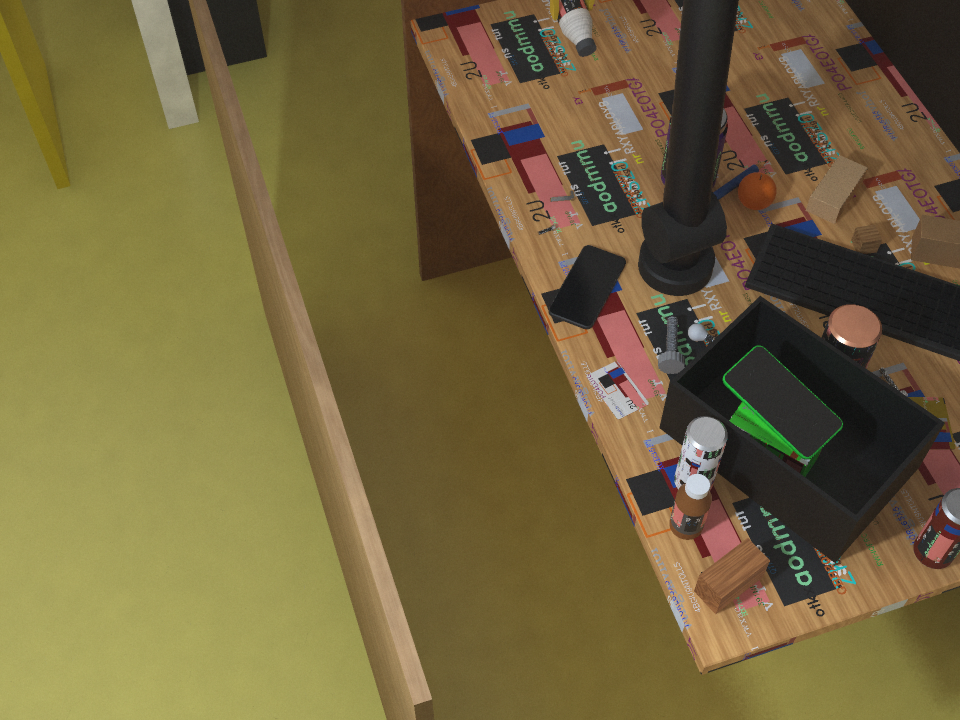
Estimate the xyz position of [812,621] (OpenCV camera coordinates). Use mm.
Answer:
(428, 336, 1618)

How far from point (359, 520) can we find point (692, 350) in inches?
25.47

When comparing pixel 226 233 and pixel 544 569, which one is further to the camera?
pixel 226 233

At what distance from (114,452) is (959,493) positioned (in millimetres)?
1734

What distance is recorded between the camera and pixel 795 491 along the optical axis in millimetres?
1625

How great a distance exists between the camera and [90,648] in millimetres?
2398

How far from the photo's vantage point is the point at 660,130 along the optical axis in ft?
6.911

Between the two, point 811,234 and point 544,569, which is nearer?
point 811,234

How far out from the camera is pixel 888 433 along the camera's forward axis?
5.690 feet

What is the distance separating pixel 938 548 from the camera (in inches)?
63.46

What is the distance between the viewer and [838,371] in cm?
172.9

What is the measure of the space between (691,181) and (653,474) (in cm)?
41.0

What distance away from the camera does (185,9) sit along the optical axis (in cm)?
310.2

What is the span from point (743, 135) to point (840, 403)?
550 millimetres

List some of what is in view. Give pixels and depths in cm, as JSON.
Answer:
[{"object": "bolt", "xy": [671, 354], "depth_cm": 180.7}, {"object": "bottle", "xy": [691, 507], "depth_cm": 161.5}]

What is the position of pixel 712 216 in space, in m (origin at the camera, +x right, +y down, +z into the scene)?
(0.337, -0.208, 1.823)

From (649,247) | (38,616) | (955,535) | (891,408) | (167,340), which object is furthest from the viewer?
(167,340)

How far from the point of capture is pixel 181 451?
8.662 feet
